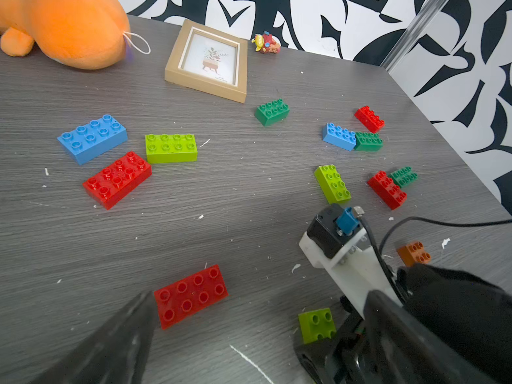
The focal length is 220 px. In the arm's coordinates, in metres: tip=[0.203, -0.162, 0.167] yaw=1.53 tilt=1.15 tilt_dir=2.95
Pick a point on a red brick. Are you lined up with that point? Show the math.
Red brick: pixel (191, 295)
Where the gripper would land if lowered vertically: (206, 335)
Error right in the image ≈ -0.021 m
Error up in the image ≈ 0.029 m
Image right, in the arm's axes = (cos(yaw), sin(yaw)) = (cos(1.53), sin(1.53)) = (0.041, 0.999)
Image up, in the arm's axes = (-sin(yaw), cos(yaw)) = (-0.999, 0.041)
Move = error right · image right + error up · image up = -0.021 · (0.041, 0.999) + 0.029 · (-0.999, 0.041) = (-0.030, -0.020) m
Target = tip + move = (0.203, -0.162) + (-0.030, -0.020) = (0.173, -0.182) m
Length of the move = √((-0.030)² + (-0.020)²) = 0.036 m
Lined up (within 0.02 m)? 0.036 ≥ 0.02, so no
